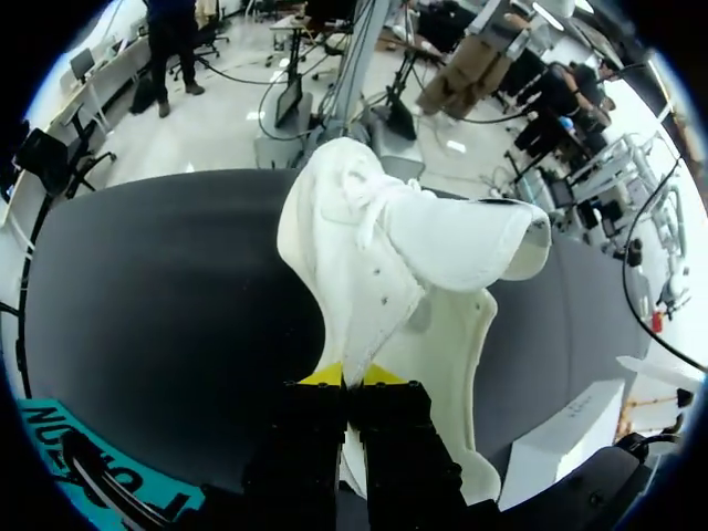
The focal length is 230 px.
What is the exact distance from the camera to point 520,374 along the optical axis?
0.26m

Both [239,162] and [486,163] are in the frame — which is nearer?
[239,162]

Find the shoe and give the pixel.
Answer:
[376, 249]

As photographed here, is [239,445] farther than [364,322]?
Yes

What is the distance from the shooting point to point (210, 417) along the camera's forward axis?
0.552 feet

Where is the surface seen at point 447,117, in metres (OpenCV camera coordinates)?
(0.857, -1.420, 1.697)

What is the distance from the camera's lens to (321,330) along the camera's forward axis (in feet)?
0.73

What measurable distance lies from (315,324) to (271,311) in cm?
4.6

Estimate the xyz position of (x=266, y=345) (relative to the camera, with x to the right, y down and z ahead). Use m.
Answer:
(-0.086, 0.072, 0.206)

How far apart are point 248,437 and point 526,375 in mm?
375

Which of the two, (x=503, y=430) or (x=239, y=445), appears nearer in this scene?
(x=239, y=445)

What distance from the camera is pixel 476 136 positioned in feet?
5.68

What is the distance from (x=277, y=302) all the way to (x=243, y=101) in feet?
6.29

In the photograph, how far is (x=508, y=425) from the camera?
0.23m

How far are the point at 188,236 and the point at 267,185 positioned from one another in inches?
4.51

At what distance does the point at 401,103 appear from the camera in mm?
848

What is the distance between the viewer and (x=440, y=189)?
1358mm

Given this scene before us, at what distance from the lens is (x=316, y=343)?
0.22 meters
